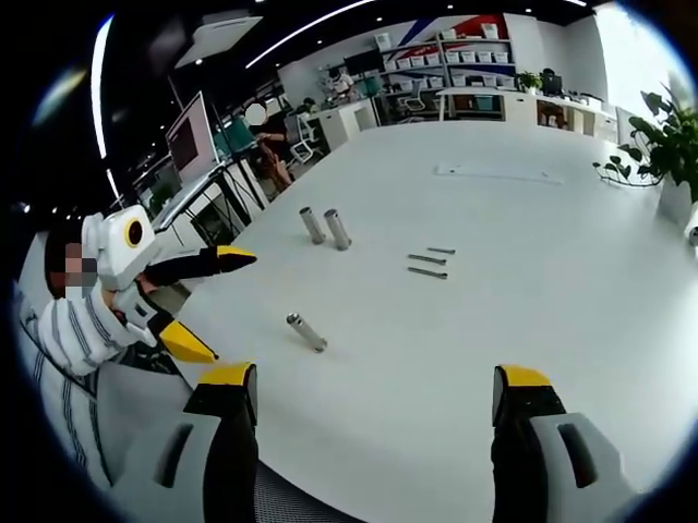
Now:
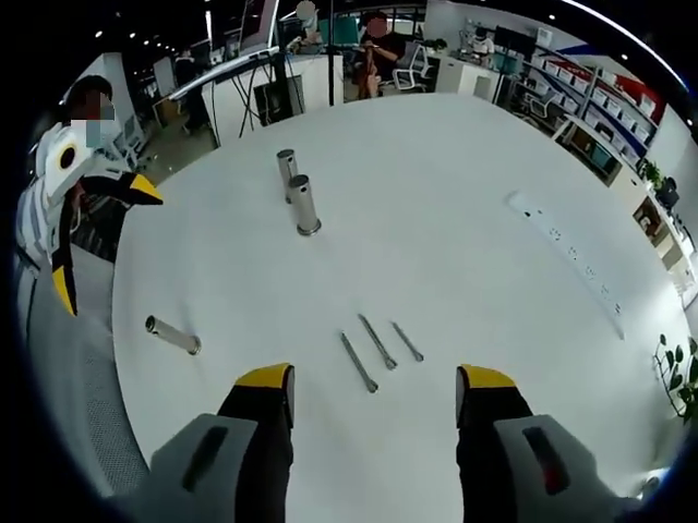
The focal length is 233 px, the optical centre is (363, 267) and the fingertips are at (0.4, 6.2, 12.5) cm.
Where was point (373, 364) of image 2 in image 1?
[434, 267]
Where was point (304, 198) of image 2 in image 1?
[337, 224]
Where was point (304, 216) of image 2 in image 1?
[340, 238]
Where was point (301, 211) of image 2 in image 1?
[337, 235]
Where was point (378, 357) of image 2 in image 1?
[434, 263]
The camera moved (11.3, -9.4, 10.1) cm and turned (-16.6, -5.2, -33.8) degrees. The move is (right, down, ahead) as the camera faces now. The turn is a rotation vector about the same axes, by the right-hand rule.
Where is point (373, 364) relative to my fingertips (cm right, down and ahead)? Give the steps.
Match in image 1: (434, 267)
Lens distortion: small
Without the rotation = (434, 267) rotated by (16.6, 5.2, 33.8) degrees = (465, 249)
Disparity in y = 249 - 364 = -115 px
Pixels from centre = 249 - 267 = -18 px
Depth = (focal length * move down - pixels from centre * move ahead) / disparity = (233 * (-9.4) - (-18) * 10.1) / (-115) = (-2190.2 - (-181.8)) / (-115) = -2008.4 / (-115) = 17.5 cm
Right of the camera ≈ 0.8 cm
Down from the camera ≈ 7.7 cm
From the fingertips = (right, down, depth) - fingertips = (0.8, 7.7, 17.5) - (0.4, 6.2, 12.5) = (0.4, 1.5, 5.0) cm
Is that point where the fingertips would close? no
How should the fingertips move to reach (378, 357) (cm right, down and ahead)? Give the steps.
Match in image 1: (434, 263)
Lens distortion: small
Without the rotation = (434, 263) rotated by (16.6, 5.2, 33.8) degrees = (468, 246)
Disparity in y = 246 - 357 = -111 px
Pixels from centre = 246 - 267 = -21 px
Depth = (focal length * move down - pixels from centre * move ahead) / disparity = (233 * (-9.4) - (-21) * 10.1) / (-111) = (-2190.2 - (-212.1)) / (-111) = -1978.1 / (-111) = 17.8 cm
Right of the camera ≈ 1.2 cm
Down from the camera ≈ 7.3 cm
From the fingertips = (right, down, depth) - fingertips = (1.2, 7.3, 17.8) - (0.4, 6.2, 12.5) = (0.8, 1.1, 5.3) cm
Is that point where the fingertips would close? no
